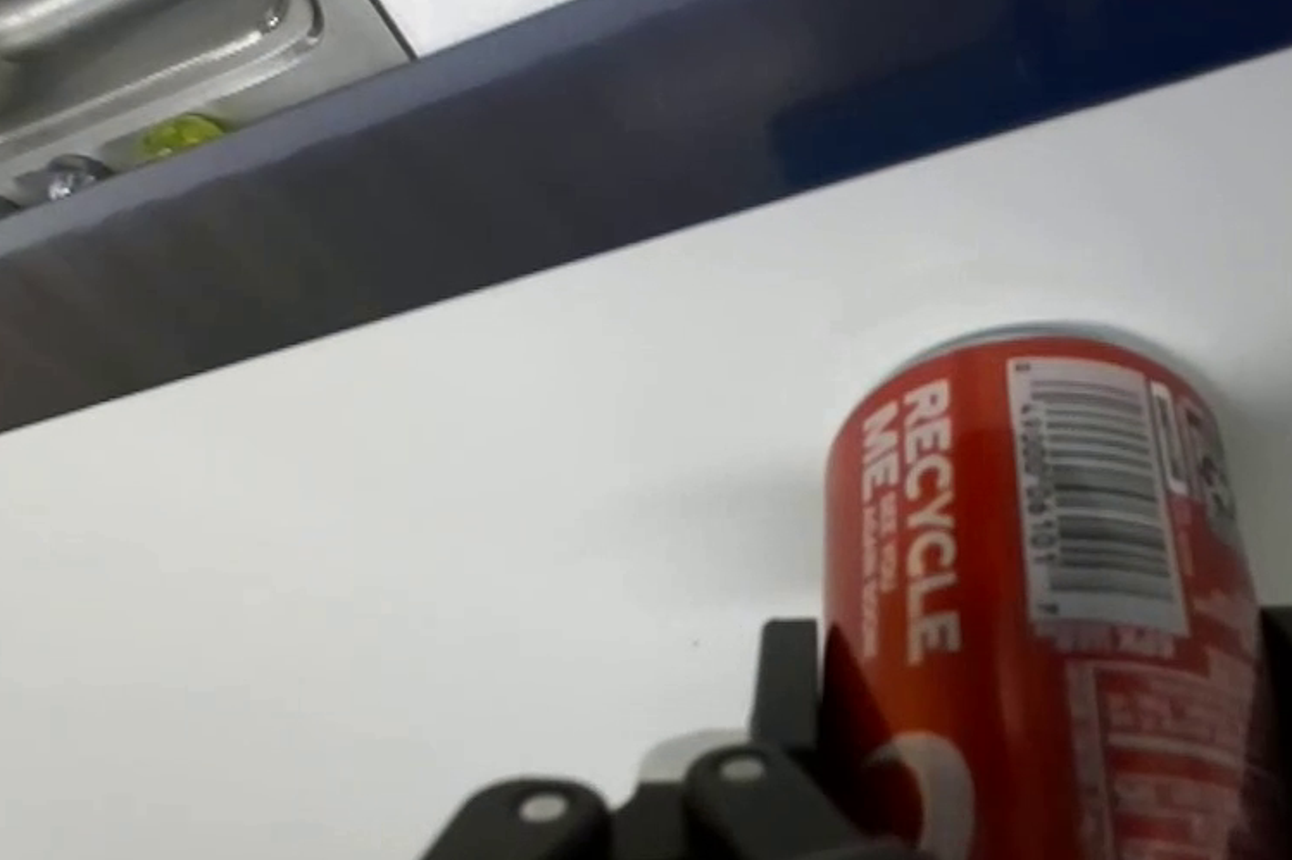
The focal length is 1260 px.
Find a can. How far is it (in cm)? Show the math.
Pixel: (1044, 631)
Opposite edges: (825, 703), (1258, 616)
Size in pixels = √((1258 - 825)² + (703 - 616)²) = 442 px
Real size ≈ 5.2 cm
Distance = focal length · real size / size in pixels = 1260 · 5.2 / 442 = 14.8 cm
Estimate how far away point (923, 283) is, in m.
0.156
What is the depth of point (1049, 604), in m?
0.140
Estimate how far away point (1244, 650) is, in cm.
14.5
